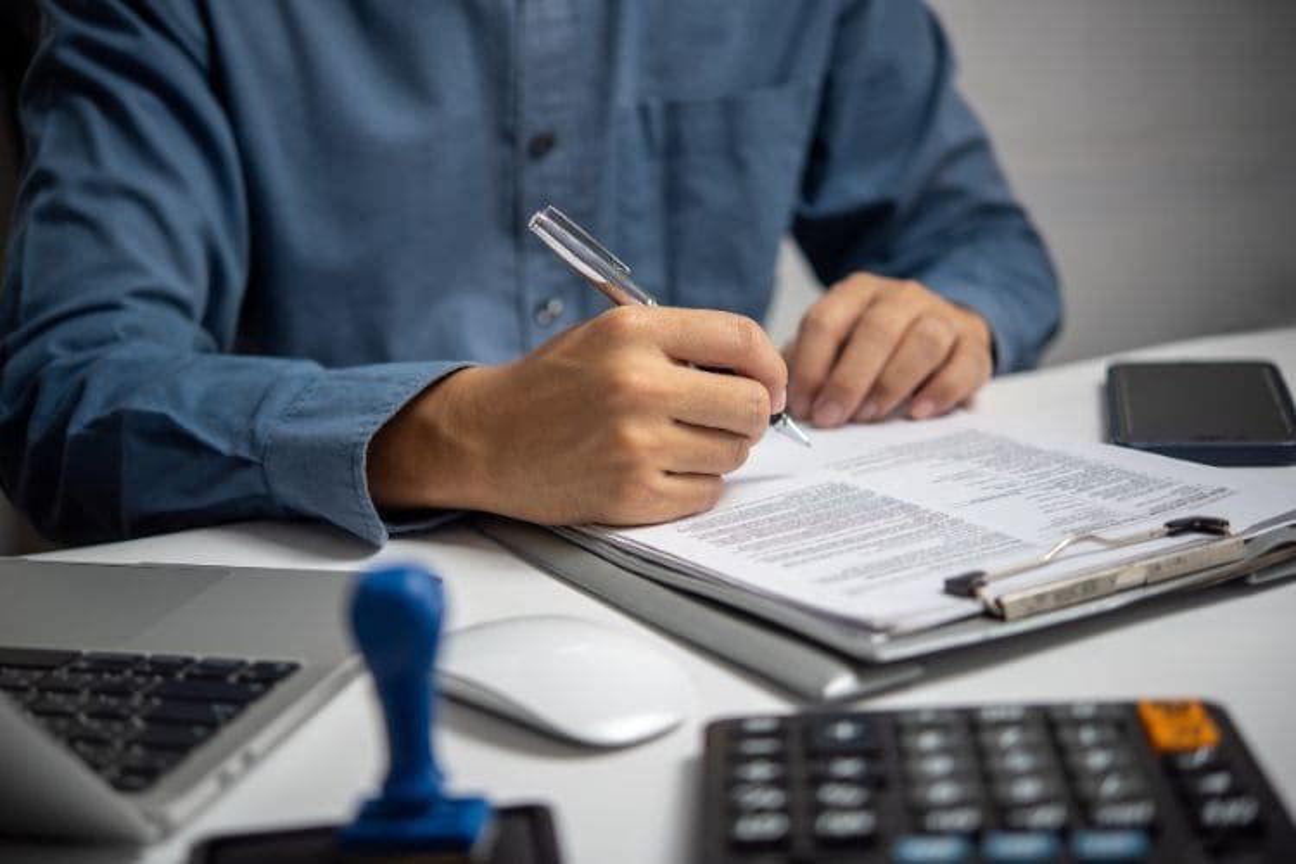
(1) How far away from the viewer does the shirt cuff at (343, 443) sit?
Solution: approximately 83.1 cm
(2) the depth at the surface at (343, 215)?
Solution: approximately 110.5 cm
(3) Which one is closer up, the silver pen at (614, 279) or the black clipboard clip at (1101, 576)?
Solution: the black clipboard clip
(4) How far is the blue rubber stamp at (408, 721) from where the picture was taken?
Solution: approximately 56.9 cm
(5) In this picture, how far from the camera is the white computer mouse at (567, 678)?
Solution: approximately 66.2 cm
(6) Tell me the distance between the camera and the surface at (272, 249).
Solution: approximately 111.1 cm
